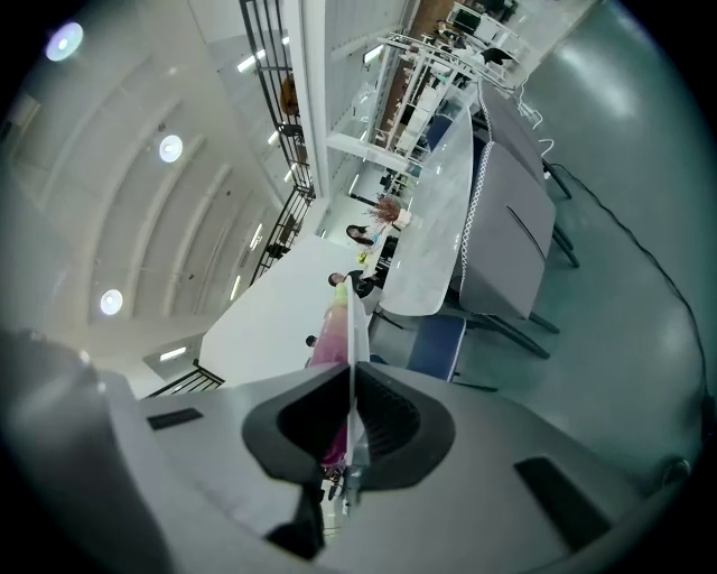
estimated 3D distance, pixel (239,318) to pixel (198,280) = 3.8 m
distance camera to pixel (459,378) = 1.0 m
pixel (239,318) depth = 3.4 m
pixel (389,190) distance from viewpoint = 7.0 m
larger camera distance pixel (226,187) or pixel (436,139) = pixel (226,187)
pixel (198,280) distance to camera = 5.1 m
distance pixel (419,178) to pixel (436,139) = 0.3 m
